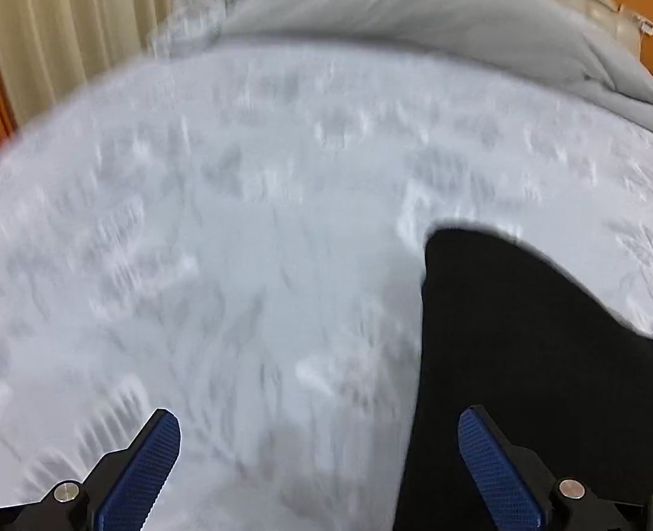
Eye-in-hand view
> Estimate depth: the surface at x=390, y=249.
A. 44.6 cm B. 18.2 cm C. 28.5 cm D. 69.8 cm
C
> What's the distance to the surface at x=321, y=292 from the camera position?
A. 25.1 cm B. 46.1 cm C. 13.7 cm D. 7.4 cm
A
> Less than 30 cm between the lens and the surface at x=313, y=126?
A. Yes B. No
B
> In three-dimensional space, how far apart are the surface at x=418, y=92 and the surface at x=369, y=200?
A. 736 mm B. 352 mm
B
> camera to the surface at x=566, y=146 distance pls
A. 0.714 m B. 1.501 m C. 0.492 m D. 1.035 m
C
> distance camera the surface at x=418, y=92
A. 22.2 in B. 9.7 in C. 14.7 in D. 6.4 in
A
